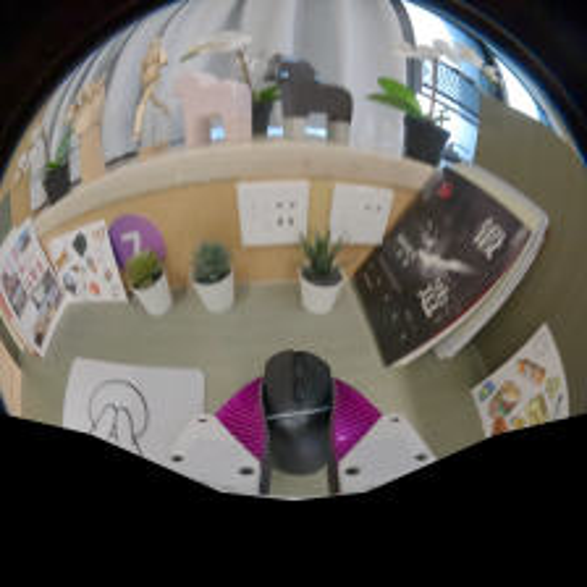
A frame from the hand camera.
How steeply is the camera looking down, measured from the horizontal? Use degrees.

~44°.

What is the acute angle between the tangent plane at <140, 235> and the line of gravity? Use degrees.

~2°.

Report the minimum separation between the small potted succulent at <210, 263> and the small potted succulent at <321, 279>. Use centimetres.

~8.8 cm.

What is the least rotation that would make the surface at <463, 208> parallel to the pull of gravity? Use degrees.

~26°.

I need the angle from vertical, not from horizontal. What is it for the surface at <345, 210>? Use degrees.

~2°.

